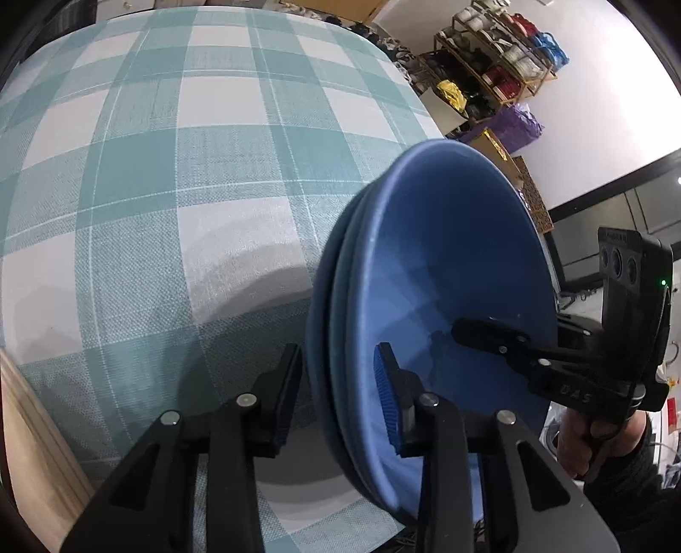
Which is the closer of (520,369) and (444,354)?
(520,369)

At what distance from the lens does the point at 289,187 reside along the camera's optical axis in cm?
18.2

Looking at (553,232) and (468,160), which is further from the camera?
(553,232)

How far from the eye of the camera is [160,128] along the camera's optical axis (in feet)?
0.452

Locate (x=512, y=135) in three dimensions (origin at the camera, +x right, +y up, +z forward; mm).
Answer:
(939, 799, 1008)

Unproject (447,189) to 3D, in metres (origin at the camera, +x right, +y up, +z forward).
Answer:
(0.063, 0.054, 0.135)

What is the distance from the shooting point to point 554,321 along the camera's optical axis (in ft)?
0.452

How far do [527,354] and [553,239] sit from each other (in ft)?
7.740

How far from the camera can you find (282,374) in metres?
0.091

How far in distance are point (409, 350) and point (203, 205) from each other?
0.164 m

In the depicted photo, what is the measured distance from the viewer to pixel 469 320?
6.76 inches

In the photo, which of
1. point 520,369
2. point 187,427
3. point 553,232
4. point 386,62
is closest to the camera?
point 187,427

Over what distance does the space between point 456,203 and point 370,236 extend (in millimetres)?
100

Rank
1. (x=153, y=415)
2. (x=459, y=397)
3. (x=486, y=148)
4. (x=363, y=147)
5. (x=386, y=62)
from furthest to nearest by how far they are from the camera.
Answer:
(x=486, y=148) → (x=386, y=62) → (x=363, y=147) → (x=459, y=397) → (x=153, y=415)

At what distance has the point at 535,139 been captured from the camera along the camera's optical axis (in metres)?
0.988

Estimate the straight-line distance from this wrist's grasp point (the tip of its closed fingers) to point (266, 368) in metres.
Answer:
0.047

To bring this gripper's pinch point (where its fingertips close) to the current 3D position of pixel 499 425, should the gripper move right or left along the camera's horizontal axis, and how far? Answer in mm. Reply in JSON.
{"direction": "right", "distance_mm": 49}

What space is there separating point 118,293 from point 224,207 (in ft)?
0.284

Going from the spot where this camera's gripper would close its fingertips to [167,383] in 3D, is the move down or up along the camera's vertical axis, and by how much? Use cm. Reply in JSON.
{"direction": "down", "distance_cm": 2.0}

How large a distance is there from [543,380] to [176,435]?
0.179 meters

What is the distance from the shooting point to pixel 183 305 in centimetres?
12.8

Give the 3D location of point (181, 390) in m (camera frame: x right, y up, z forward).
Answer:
(-0.086, -0.059, 0.116)

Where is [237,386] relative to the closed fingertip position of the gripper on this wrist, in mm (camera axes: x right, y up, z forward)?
(-57, -24, 2)

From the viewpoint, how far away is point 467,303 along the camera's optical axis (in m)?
0.179

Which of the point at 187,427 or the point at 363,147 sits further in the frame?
the point at 363,147

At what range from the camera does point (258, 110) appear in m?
0.185

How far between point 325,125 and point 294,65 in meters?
0.113
